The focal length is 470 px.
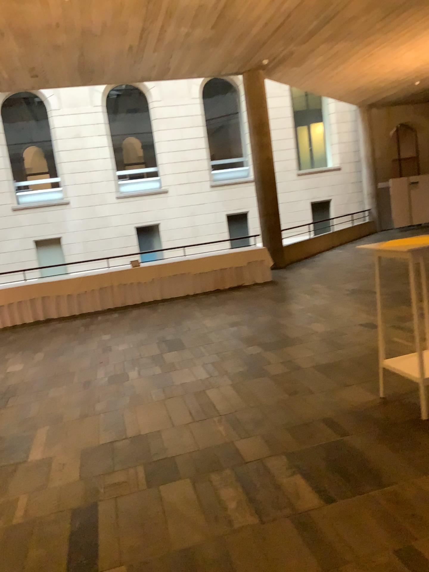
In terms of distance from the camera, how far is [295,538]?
7.27ft

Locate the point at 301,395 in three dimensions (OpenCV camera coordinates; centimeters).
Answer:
(71, 93, 381)

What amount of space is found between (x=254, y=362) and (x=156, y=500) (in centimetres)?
227

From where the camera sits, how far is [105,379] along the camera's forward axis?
16.0 feet

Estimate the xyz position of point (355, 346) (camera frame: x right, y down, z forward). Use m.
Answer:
(1.42, 0.67, 4.74)

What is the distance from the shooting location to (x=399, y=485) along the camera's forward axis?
2496mm

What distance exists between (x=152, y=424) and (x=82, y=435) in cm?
53

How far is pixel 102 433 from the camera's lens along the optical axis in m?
3.62

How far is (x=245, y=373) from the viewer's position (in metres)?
4.50

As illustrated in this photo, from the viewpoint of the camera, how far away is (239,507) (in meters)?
2.51

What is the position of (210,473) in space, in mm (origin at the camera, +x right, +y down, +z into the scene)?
(-21, 1169, 2859)

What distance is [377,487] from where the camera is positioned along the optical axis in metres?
2.51

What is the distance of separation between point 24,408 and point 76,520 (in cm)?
202

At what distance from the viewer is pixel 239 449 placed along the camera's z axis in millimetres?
3105

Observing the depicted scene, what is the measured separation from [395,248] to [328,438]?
1.35 m

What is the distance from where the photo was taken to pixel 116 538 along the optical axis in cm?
240
